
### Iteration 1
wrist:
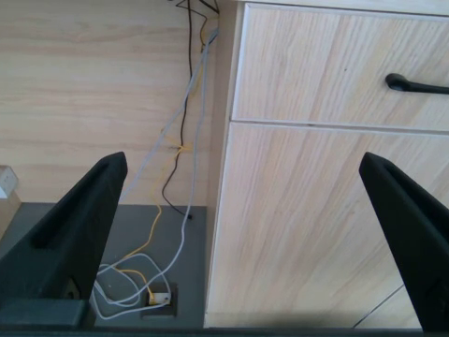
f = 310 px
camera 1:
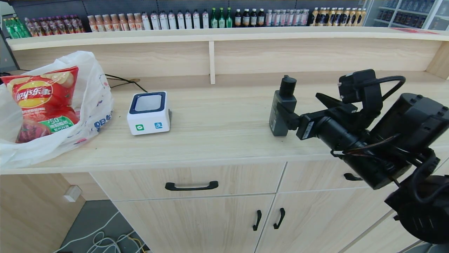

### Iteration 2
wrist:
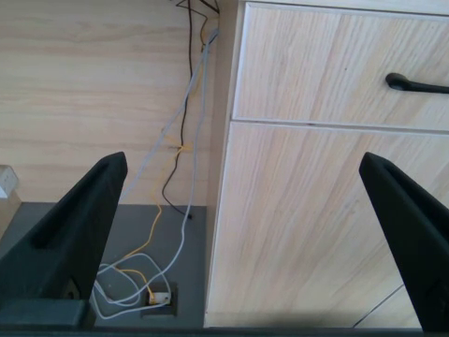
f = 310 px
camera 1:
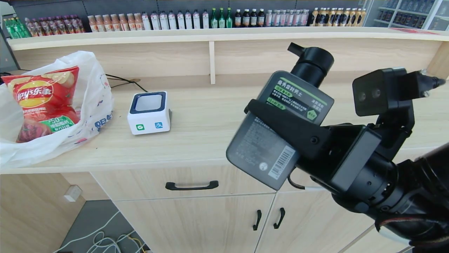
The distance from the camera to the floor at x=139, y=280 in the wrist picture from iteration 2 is 1.014 m.
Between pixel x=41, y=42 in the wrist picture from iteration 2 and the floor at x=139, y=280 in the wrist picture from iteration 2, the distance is 0.736 m.
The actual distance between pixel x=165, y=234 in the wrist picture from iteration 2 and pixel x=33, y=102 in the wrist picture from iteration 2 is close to 0.585 m.
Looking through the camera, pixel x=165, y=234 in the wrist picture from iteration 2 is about 1.122 m away.
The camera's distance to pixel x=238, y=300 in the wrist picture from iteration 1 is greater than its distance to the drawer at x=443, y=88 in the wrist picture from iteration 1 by 0.398 m.
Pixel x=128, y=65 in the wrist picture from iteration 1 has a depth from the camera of 0.805 m.
